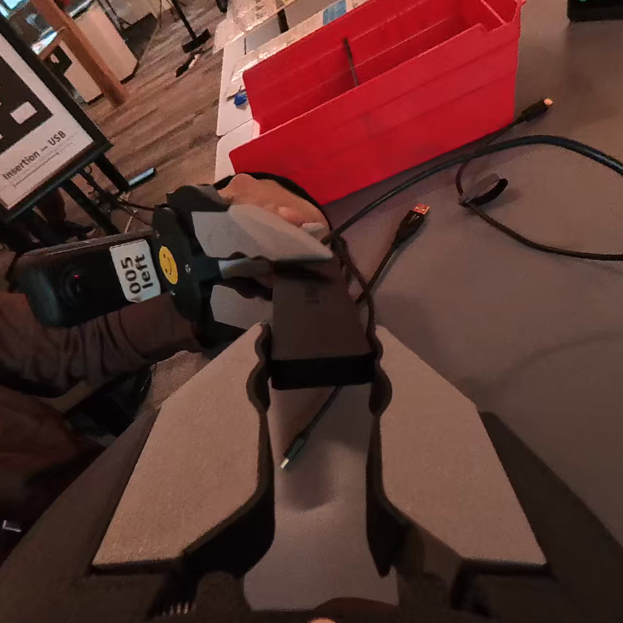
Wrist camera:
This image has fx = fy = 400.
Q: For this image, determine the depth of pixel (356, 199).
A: 47.4cm or so.
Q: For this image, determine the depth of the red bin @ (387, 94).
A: 40.0cm or so.
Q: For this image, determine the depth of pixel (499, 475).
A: 7.3cm or so.
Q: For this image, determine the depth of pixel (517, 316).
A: 29.1cm or so.
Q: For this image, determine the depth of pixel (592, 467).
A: 20.9cm or so.
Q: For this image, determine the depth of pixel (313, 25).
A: 94.2cm or so.
